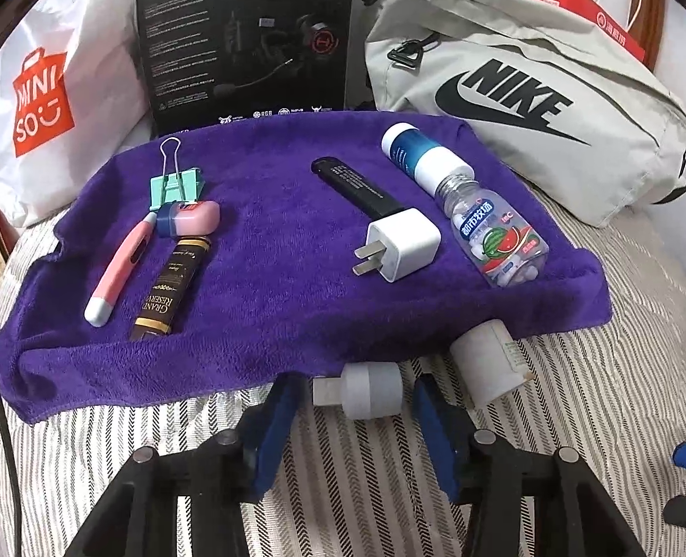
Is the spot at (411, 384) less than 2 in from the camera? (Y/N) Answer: N.
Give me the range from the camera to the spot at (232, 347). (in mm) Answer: Its depth is about 94 mm.
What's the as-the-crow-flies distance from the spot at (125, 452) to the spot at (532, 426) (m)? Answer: Estimated: 0.198 m.
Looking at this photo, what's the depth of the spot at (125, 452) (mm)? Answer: I'd estimate 93 mm.
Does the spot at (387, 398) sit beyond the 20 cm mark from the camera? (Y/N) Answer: N.
